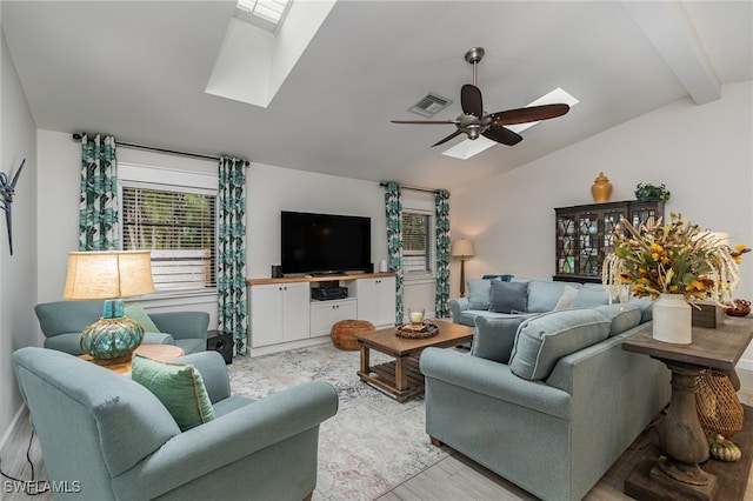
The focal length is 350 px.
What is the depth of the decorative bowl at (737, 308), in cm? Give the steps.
Endpoints: (726, 309), (751, 309)
Actual span ≈ 18.8 cm
Span in pixels = 751 - 726 = 25 px
Depth = focal length × actual span / span in pixels = 350 × 18.8 / 25 = 263.2 cm
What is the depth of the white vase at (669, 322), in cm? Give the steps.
Endpoints: (672, 294), (672, 343)
Actual span ≈ 24.9 cm
Span in pixels = 343 - 294 = 49 px
Depth = focal length × actual span / span in pixels = 350 × 24.9 / 49 = 177.9 cm
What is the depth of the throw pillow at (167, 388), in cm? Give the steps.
Endpoints: (136, 353), (203, 424)
Actual span ≈ 36.5 cm
Span in pixels = √((203 - 136)² + (424 - 353)²) = 98 px
Depth = focal length × actual span / span in pixels = 350 × 36.5 / 98 = 130.4 cm
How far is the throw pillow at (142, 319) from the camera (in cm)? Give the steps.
Endpoints: (127, 304), (156, 333)
Actual span ≈ 35.1 cm
Span in pixels = √((156 - 127)² + (333 - 304)²) = 41 px
Depth = focal length × actual span / span in pixels = 350 × 35.1 / 41 = 299.6 cm
